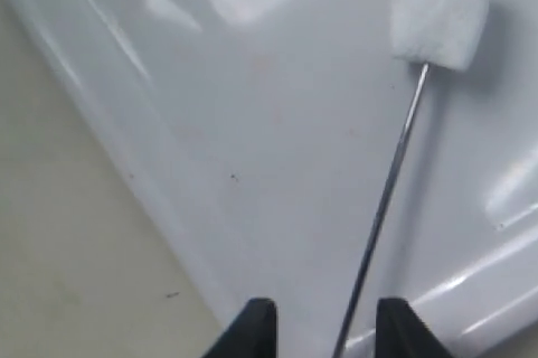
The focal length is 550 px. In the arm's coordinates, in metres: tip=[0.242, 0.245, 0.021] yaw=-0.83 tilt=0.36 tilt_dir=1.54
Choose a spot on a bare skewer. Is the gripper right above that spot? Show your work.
Bare skewer: at (381, 204)
Spot straight below the gripper: (354, 298)
Gap right in the image ≈ 0.006 m
Gap up in the image ≈ 0.026 m
Image right, in the arm's axes = (cos(yaw), sin(yaw)) = (cos(-0.83), sin(-0.83)) = (0.675, -0.738)
Image up, in the arm's axes = (-sin(yaw), cos(yaw)) = (0.738, 0.675)
Move = gap right * image right + gap up * image up = 0.006 * (0.675, -0.738) + 0.026 * (0.738, 0.675) = (0.023, 0.013) m
Target = tip + move = (0.242, 0.245) + (0.023, 0.013) = (0.265, 0.258) m
Distance to move = sqrt(0.023^2 + 0.013^2) = 0.026 m
Lined up (within 0.02 m)? 0.026 >= 0.02, so no
